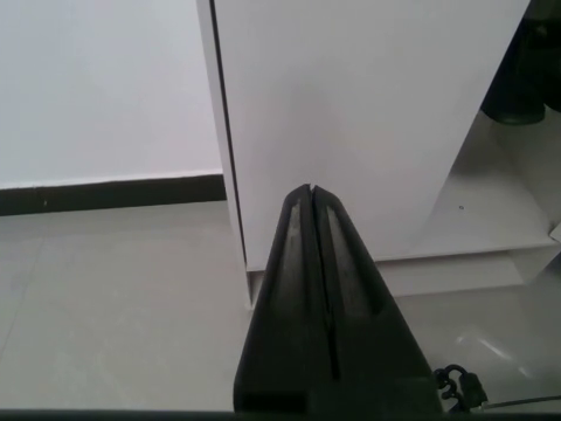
Prompt: Depth to the closed door located at <364, 105>, please. (in metres) Leave out the unit.
Response: 0.296

Prompt: Depth to the spot at <400, 71>, please. (in metres) Leave out the unit.
Response: 0.277

Prompt: Depth to the spot at <368, 154>, please. (in metres) Leave out the unit.
Response: 0.336

